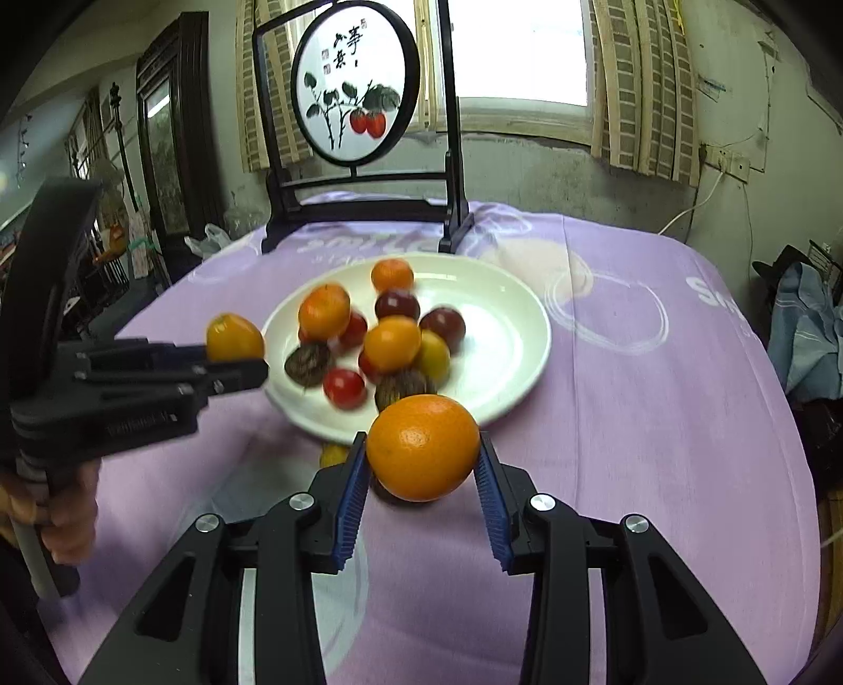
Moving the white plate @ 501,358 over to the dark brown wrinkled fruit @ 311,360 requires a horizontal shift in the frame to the left.
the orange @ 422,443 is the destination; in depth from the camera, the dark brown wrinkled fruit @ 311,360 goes closer
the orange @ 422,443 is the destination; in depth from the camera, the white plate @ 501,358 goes closer
